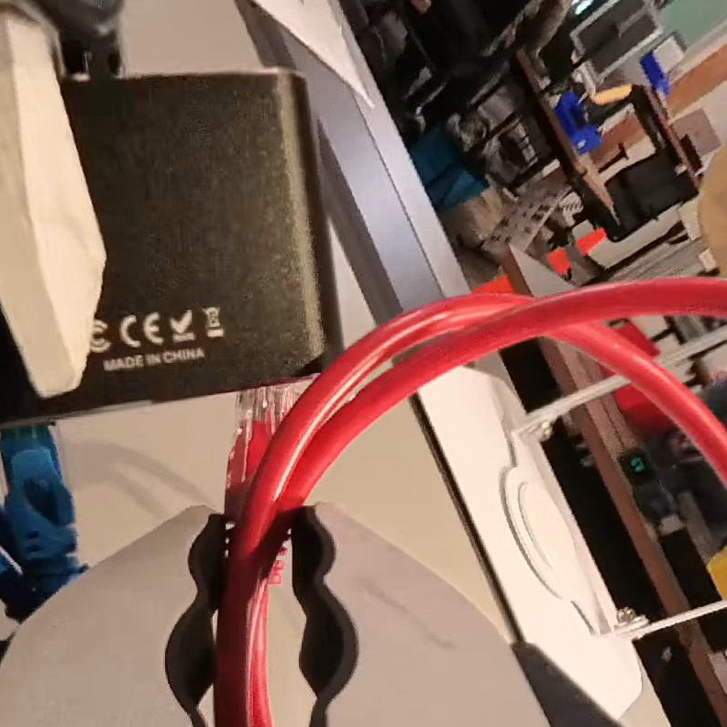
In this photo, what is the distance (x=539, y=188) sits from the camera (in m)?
4.455

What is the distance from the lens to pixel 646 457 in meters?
1.593

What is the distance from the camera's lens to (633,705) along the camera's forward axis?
44.1cm

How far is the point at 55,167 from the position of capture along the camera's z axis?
102 millimetres

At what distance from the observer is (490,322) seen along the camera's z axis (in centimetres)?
14.0

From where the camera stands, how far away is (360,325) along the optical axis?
397mm

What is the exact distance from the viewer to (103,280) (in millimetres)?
119
